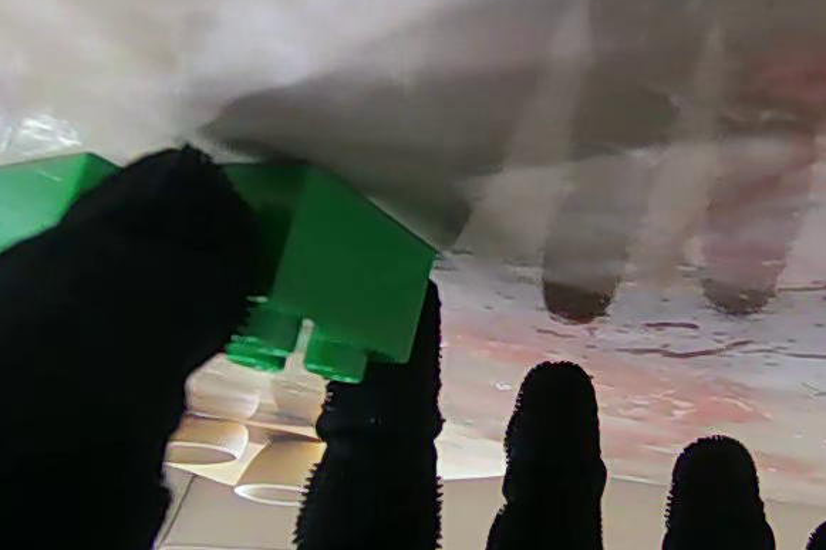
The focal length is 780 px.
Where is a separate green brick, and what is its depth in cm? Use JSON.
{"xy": [353, 265], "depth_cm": 11.0}
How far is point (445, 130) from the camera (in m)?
0.088
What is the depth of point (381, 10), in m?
0.069
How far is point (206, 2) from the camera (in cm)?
7.2
